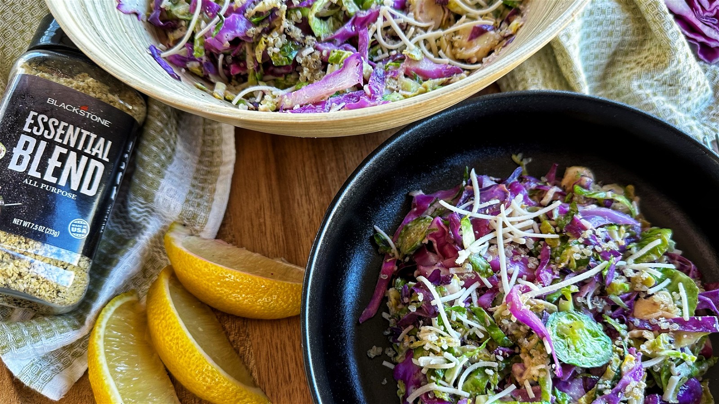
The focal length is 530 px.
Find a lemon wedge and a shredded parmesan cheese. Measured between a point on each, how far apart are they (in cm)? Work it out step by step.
Lemon wedge: at (233, 276), depth ≈ 27.0 cm
Shredded parmesan cheese: at (567, 281), depth ≈ 24.9 cm
Offset in the image plane ≈ 16.2 cm
Depth offset = 27.0 − 24.9 = 2.1 cm
Total distance = √(offset in the image plane² + depth offset²) = √(16.2² + 2.1²) = 16.3 cm
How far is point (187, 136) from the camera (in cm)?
32.7
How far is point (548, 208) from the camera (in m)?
0.270
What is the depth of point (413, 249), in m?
0.271
